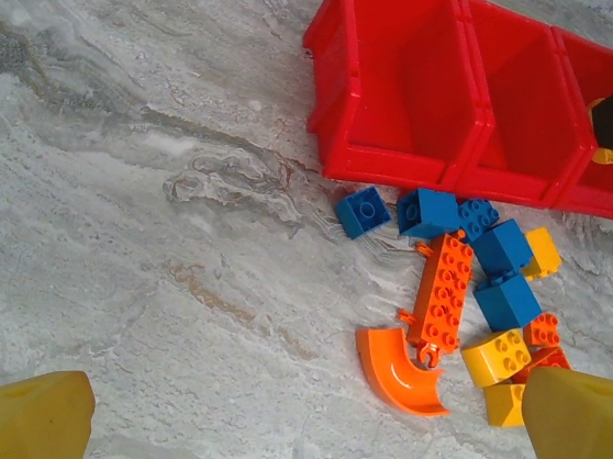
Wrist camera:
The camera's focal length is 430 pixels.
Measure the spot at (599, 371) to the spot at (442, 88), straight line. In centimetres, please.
31.1

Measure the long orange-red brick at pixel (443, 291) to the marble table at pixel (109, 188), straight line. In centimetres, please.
26.1

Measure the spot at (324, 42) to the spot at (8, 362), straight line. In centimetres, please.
32.3

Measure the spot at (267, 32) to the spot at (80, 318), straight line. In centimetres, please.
28.4

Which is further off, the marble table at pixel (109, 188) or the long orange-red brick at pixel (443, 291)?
long orange-red brick

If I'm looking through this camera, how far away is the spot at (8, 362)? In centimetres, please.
23.4

